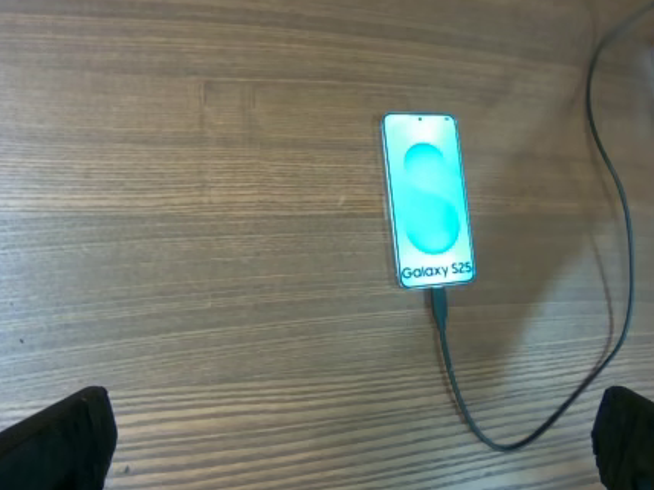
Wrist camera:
The camera sees the point at (575, 277) at a depth of 451 mm.
The camera sees the point at (281, 43) at a depth of 397 mm.
The camera sees the point at (644, 357) at a depth of 464 mm.
The camera sees the point at (52, 397) at a depth of 324 mm.
The camera sees the point at (318, 386) at a depth of 372 mm.
